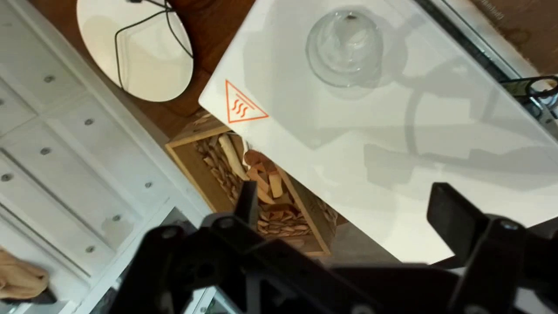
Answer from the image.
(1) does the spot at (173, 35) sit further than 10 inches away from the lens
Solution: Yep.
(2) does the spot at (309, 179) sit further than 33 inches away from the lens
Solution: Nope.
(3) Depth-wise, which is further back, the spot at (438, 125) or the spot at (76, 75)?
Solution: spot at (76, 75)
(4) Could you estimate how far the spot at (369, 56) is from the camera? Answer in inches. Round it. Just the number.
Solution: 11
